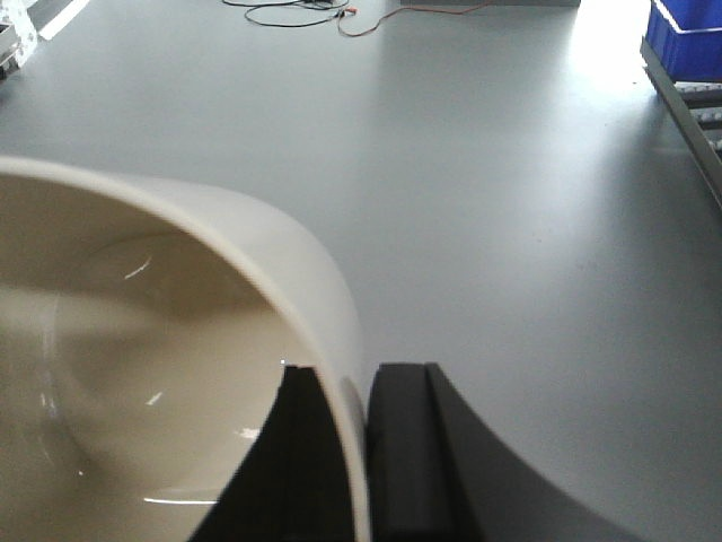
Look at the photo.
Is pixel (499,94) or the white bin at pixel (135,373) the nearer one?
white bin at pixel (135,373)

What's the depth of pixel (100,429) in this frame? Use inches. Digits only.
7

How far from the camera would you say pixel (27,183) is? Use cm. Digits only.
12

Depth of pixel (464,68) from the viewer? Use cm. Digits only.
232

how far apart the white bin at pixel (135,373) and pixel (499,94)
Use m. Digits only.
2.17

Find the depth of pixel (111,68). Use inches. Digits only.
94

